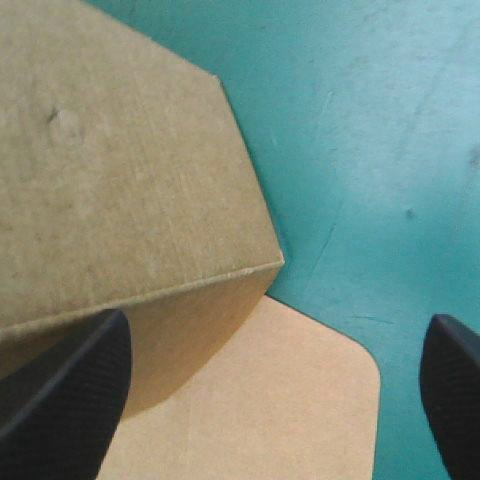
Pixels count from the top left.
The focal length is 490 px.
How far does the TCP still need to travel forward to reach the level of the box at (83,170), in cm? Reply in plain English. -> Ignoring sideways offset, the box at (83,170) is ahead of the fingertips along the approach axis by 2.8 centimeters.
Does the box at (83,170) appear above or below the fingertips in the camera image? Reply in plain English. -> In the camera image, the box at (83,170) is above the fingertips.
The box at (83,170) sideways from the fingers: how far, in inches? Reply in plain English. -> The sideways correction needed to align the end effector with the box at (83,170) is 2.1 inches left.
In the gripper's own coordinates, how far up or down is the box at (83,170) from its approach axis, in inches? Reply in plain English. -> For the arm to point straight at the box at (83,170), its up/down shift in the end effector's frame is 1.5 inches up.
